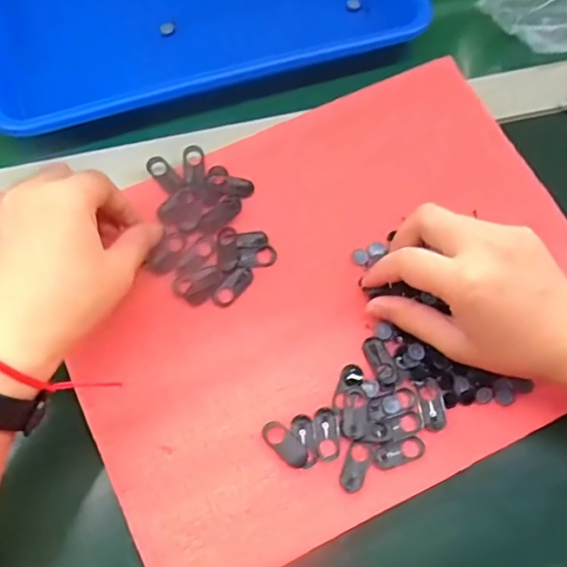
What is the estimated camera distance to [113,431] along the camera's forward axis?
0.315m

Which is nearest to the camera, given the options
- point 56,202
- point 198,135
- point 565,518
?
point 56,202

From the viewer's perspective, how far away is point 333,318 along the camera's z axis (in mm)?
344

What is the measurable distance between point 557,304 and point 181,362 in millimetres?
219

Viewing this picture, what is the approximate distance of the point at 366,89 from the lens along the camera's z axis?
0.411 metres

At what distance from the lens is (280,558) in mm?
290

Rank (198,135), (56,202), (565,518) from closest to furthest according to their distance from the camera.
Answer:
(56,202)
(565,518)
(198,135)

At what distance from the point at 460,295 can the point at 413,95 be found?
0.631 ft

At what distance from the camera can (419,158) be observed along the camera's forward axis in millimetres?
398

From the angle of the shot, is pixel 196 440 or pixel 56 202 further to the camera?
pixel 196 440

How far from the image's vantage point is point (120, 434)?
1.031ft

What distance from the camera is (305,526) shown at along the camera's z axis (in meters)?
0.297

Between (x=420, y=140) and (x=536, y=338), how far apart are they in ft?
0.583

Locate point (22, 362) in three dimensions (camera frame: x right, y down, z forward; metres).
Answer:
(-0.123, 0.037, 0.254)

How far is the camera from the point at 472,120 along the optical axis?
406 mm

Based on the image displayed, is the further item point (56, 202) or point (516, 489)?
point (516, 489)

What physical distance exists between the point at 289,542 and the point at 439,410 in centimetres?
11.8

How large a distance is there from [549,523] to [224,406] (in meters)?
0.202

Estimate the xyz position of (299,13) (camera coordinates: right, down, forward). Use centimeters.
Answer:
(1.4, -22.9, 49.1)

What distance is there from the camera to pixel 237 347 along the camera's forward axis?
33.8cm

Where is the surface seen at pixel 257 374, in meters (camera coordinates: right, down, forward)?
(-0.016, 0.057, 0.331)

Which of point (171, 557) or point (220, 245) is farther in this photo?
point (220, 245)

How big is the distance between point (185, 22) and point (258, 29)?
0.070 metres
